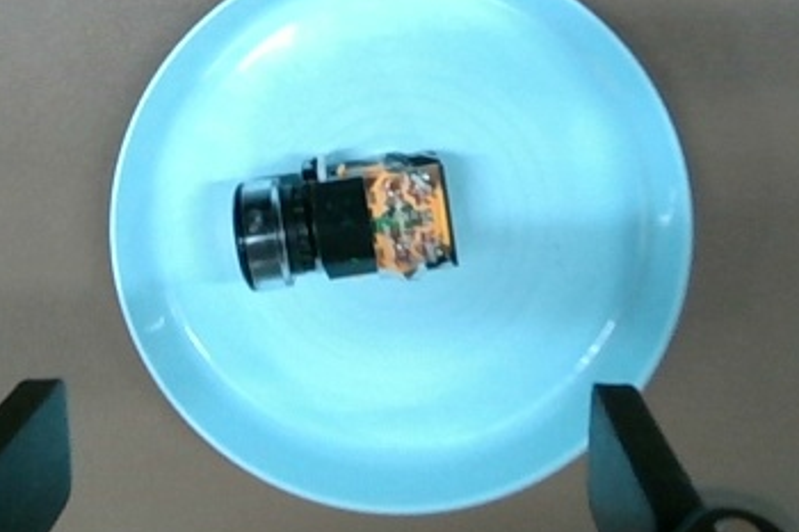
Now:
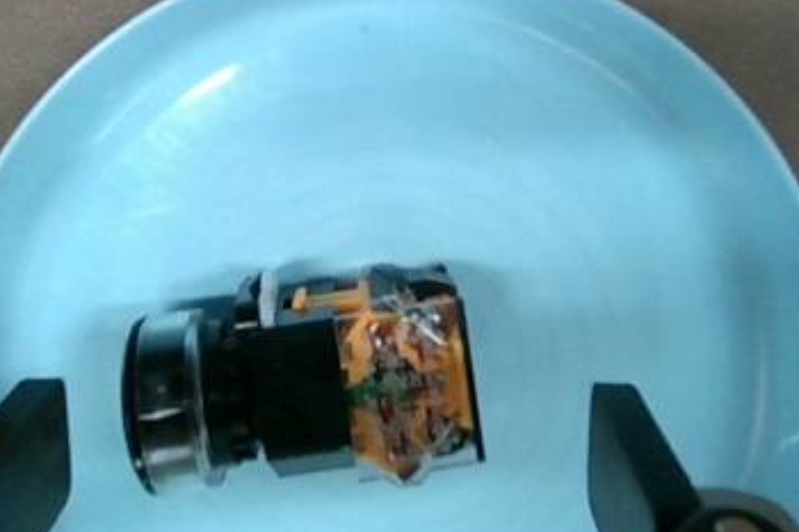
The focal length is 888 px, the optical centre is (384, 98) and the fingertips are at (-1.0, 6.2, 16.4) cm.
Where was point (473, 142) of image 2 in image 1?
[453, 72]
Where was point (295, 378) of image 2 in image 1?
[339, 215]
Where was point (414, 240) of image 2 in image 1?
[414, 136]
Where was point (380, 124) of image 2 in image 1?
[391, 61]
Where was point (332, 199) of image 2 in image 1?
[360, 110]
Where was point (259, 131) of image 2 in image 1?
[312, 65]
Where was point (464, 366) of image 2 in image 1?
[444, 207]
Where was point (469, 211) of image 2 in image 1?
[451, 117]
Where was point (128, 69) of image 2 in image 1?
[227, 29]
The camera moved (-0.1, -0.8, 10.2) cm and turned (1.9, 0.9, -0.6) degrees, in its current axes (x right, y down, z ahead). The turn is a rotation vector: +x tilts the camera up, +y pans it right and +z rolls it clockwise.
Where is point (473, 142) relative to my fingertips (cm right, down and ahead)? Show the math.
Match in image 1: (453, 72)
Lens distortion: small
Without the rotation = (453, 72) rotated by (-1.9, -0.9, 0.6) degrees = (439, 102)
Disparity in y = 102 - 142 = -40 px
Pixels from centre = 102 - 98 = 4 px
Depth = (focal length * move down - pixels from centre * move ahead) / disparity = (888 * (-0.8) - 4 * 10.2) / (-40) = (-710.4 - 40.8) / (-40) = -751.2 / (-40) = 18.8 cm
Right of the camera = (x - centre x) * depth / focal length = (473 - 384) * 18.8 / 888 = 1.9 cm
Down from the camera = (y - centre y) * depth / focal length = (142 - 98) * 18.8 / 888 = 0.9 cm
Offset = (right, down, depth) - fingertips = (1.9, 0.9, 18.8) - (-1.0, 6.2, 16.4) = (2.9, -5.3, 2.4) cm
Between the fingers? no
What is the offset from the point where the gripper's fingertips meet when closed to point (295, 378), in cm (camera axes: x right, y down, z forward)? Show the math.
Match in image 1: (339, 215)
Lens distortion: small
Without the rotation = (339, 215) rotated by (-1.9, -0.9, 0.6) degrees = (323, 245)
Disparity in y = 245 - 378 = -133 px
Pixels from centre = 245 - 98 = 147 px
Depth = (focal length * move down - pixels from centre * move ahead) / disparity = (888 * (-0.8) - 147 * 10.2) / (-133) = (-710.4 - 1499.4) / (-133) = -2209.8 / (-133) = 16.6 cm
Right of the camera = (x - centre x) * depth / focal length = (295 - 384) * 16.6 / 888 = -1.7 cm
Down from the camera = (y - centre y) * depth / focal length = (378 - 98) * 16.6 / 888 = 5.2 cm
Offset = (right, down, depth) - fingertips = (-1.7, 5.2, 16.6) - (-1.0, 6.2, 16.4) = (-0.7, -1.0, 0.2) cm
Between the fingers? yes
